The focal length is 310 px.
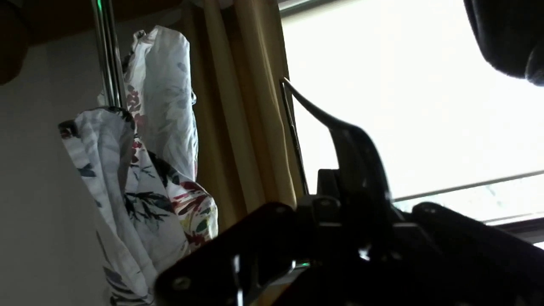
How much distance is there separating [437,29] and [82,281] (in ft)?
6.163

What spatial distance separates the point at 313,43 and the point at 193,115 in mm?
1090

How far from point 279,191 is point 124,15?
3.080 ft

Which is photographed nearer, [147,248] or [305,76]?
[147,248]

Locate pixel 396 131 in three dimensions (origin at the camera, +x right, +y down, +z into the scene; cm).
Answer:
(53.5, -10.0, 136.8)

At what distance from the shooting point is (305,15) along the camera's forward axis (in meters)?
1.415

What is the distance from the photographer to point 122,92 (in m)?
0.460

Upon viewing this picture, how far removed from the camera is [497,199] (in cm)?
136.2

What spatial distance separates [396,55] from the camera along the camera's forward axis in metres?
1.352

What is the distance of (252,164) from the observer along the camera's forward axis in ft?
3.718

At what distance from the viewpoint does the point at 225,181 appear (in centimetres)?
115.5

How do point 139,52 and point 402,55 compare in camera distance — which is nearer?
point 139,52

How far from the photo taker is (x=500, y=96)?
1299mm

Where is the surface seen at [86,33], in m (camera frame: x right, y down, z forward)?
(-0.823, -0.527, 1.364)

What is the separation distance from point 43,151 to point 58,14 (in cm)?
59.2

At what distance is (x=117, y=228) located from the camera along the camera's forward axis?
26.0cm

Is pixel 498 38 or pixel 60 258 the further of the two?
pixel 60 258

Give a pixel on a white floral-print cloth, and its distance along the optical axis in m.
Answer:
(145, 204), 0.293 m
